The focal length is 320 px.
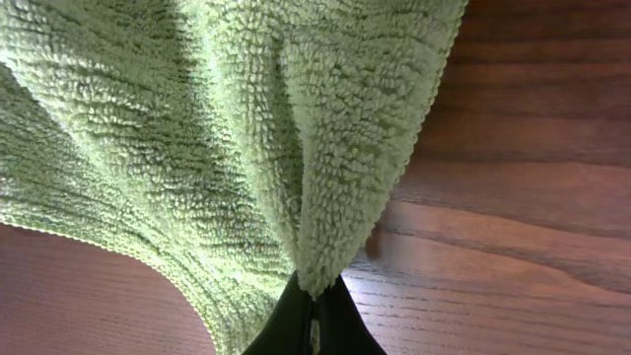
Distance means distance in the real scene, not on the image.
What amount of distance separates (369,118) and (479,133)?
0.044 meters

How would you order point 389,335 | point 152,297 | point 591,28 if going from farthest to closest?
1. point 152,297
2. point 389,335
3. point 591,28

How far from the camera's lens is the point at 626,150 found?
0.099 meters

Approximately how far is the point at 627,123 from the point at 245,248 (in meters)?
0.130

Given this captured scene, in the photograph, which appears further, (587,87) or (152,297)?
(152,297)

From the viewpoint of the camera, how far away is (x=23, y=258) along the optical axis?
17.0cm

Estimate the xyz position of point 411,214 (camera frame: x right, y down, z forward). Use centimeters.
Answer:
(3.7, 1.4, 12.0)

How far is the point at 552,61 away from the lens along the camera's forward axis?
9.5 centimetres

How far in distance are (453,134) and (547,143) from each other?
0.029 m

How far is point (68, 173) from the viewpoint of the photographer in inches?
5.00

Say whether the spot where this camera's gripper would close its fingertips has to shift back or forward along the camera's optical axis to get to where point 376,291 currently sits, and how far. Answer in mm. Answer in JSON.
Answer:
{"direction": "forward", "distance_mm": 39}

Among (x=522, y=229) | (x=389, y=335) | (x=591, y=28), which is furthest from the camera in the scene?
(x=389, y=335)

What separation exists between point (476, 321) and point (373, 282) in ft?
0.146

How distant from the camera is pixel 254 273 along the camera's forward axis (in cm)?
12.1

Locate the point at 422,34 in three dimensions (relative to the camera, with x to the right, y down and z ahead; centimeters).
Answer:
(2.9, -3.8, 8.5)

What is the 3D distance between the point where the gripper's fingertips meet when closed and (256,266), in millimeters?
32

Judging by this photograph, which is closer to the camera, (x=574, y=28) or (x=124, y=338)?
(x=574, y=28)

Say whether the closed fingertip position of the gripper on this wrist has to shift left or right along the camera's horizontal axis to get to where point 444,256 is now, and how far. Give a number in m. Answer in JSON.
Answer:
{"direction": "right", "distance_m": 0.051}

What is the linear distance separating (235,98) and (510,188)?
9.8 cm

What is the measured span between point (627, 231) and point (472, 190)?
0.051 m

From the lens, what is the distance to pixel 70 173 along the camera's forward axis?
0.127m

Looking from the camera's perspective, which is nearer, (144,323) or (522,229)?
(522,229)

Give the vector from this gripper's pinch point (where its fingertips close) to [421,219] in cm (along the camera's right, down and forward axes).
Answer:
(4.1, -1.9, 2.5)

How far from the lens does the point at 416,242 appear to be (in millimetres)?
123

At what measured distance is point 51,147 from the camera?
12.4 centimetres

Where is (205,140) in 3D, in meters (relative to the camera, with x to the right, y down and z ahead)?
(-0.039, -0.013, 0.116)

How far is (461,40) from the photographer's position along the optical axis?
3.86 inches
